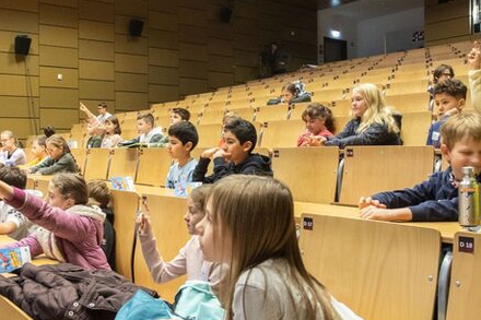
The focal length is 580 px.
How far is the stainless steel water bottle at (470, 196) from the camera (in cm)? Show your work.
Opposite edges: (469, 166), (469, 227)
Real span ≈ 19.8 cm
Apparent span = 227 - 166 = 61 px
Depth = focal length * real span / apparent span = 580 * 19.8 / 61 = 188.3 cm
